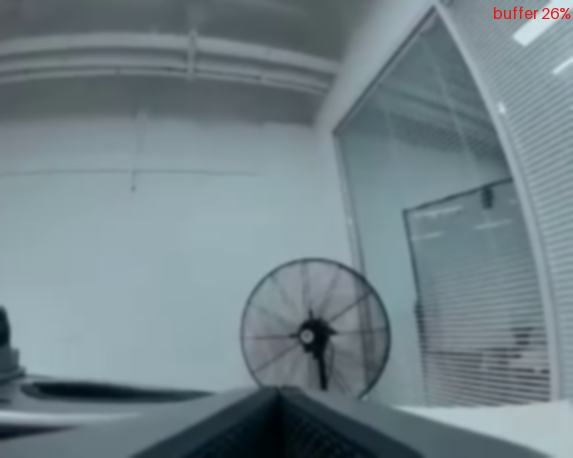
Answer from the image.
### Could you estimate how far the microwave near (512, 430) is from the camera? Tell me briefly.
Depth: 0.22 meters.

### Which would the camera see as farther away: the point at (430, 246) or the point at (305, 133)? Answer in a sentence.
The point at (305, 133) is more distant.

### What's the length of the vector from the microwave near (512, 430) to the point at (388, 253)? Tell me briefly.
Estimated: 1.26 meters.

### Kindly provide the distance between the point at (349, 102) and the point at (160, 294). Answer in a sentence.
That's roughly 1.62 meters.

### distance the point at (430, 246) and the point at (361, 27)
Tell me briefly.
Around 1.33 meters.

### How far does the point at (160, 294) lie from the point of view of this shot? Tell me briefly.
Roughly 1.58 meters from the viewpoint.

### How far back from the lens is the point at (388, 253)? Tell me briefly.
Depth: 1.44 meters.

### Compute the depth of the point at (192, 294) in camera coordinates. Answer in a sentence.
That's 1.63 meters.

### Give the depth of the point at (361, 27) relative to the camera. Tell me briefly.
1.52 meters or so.

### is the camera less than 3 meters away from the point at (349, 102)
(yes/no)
yes

